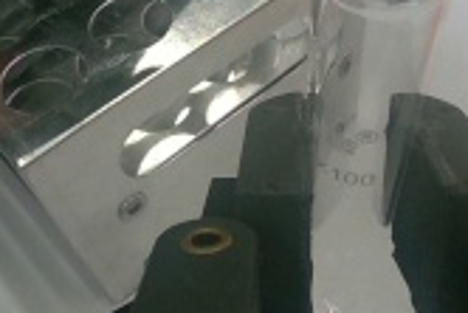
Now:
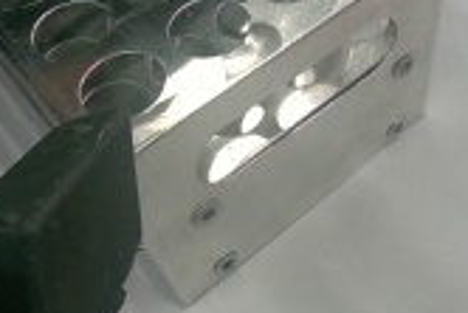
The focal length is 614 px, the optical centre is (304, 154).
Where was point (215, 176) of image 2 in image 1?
[140, 169]
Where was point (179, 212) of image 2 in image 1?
[103, 206]
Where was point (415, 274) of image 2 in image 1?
[343, 265]
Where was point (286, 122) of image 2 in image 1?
[212, 117]
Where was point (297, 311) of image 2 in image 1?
hidden
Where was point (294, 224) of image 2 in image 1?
hidden
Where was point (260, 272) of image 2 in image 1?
hidden
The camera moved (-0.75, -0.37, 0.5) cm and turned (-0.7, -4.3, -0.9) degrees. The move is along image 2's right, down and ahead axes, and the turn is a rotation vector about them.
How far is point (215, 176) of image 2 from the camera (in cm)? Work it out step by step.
Match in image 1: (140, 169)
Lens distortion: small
With the camera's turn undone = (140, 169) rotated by (0.7, 4.3, 0.9) degrees = (188, 159)
Disparity in x = 188 − 215 = -27 px
Pixels from centre = 188 − 304 = -116 px
Depth = (focal length × move right − pixels from centre × move ahead) / disparity = (614 × (-0.75) − (-116) × 0.5) / (-27) = (-460.5 − (-58)) / (-27) = -402.5 / (-27) = 14.9 cm
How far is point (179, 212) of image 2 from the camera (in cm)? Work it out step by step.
Match in image 1: (103, 206)
Lens distortion: small
With the camera's turn undone = (103, 206) rotated by (0.7, 4.3, 0.9) degrees = (152, 195)
Disparity in x = 152 − 179 = -27 px
Pixels from centre = 152 − 304 = -152 px
Depth = (focal length × move right − pixels from centre × move ahead) / disparity = (614 × (-0.75) − (-152) × 0.5) / (-27) = (-460.5 − (-76)) / (-27) = -384.5 / (-27) = 14.2 cm
